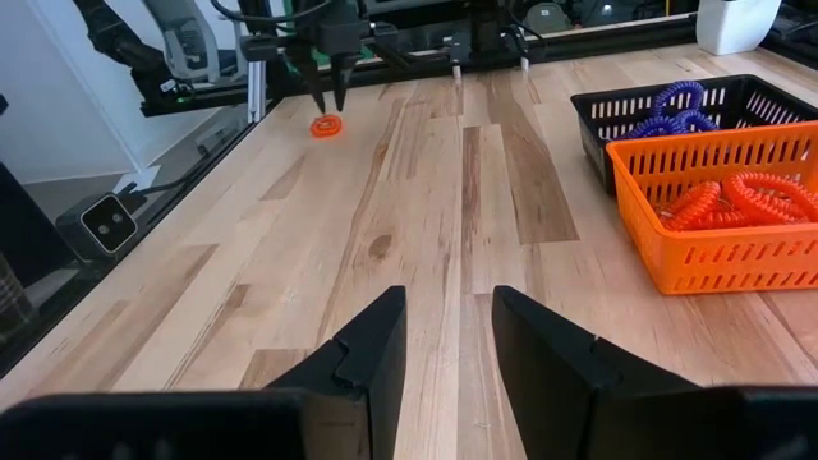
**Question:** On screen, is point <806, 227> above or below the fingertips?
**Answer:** above

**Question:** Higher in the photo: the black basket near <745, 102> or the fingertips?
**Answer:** the black basket near <745, 102>

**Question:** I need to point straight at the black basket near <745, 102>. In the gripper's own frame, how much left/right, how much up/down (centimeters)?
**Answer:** 27.5 to the right and 3.5 up

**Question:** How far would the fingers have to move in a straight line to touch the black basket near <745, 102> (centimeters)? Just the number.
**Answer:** 39.2

